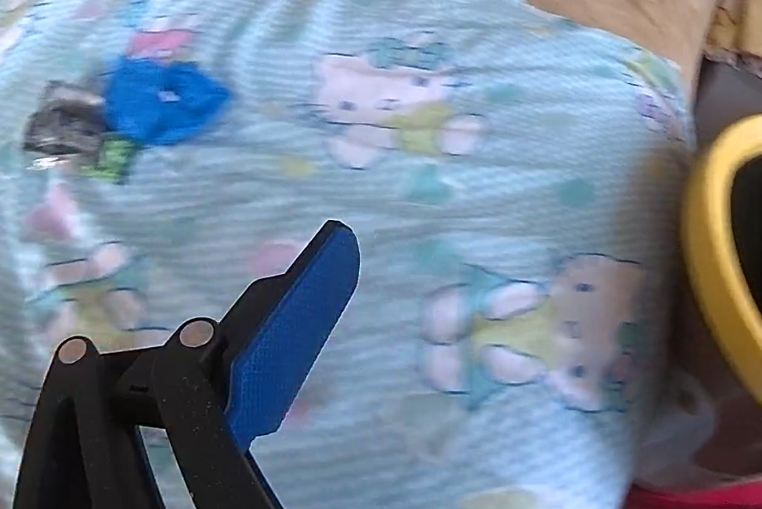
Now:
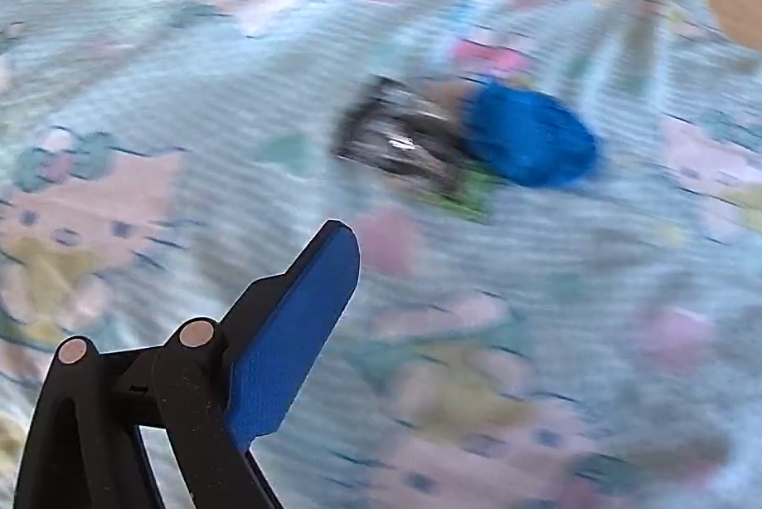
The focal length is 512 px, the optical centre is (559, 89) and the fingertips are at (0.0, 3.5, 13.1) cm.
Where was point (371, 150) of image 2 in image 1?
[42, 140]
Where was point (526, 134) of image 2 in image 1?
[138, 100]
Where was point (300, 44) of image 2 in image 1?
[20, 71]
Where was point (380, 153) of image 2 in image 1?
[47, 141]
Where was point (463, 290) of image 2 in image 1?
[102, 243]
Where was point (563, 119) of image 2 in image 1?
[191, 79]
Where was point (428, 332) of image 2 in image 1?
[76, 280]
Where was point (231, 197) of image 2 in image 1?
out of view
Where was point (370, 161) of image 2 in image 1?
[44, 149]
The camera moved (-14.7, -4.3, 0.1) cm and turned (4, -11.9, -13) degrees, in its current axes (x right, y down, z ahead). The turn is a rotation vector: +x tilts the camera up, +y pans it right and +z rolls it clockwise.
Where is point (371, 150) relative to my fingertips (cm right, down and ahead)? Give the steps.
Same point in image 1: (42, 140)
Lens distortion: too large to triangulate
Estimated depth ~ 20.5 cm
Right of the camera ~ -7.9 cm
Down from the camera ~ 2.6 cm
From the fingertips = (right, down, depth) - fingertips = (-7.9, 2.6, 20.5) - (0.0, 3.5, 13.1) = (-7.9, -0.9, 7.4) cm
Between the fingers? no
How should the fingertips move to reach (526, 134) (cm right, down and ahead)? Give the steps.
Same point in image 1: (138, 100)
Lens distortion: too large to triangulate
Estimated depth ~ 22.6 cm
Right of the camera = (x - centre x) * depth / focal length = (526 - 559) * 22.6 / 512 = -1.5 cm
Down from the camera = (y - centre y) * depth / focal length = (134 - 89) * 22.6 / 512 = 2.0 cm
From the fingertips = (right, down, depth) - fingertips = (-1.5, 2.0, 22.6) - (0.0, 3.5, 13.1) = (-1.5, -1.5, 9.5) cm
Between the fingers? no
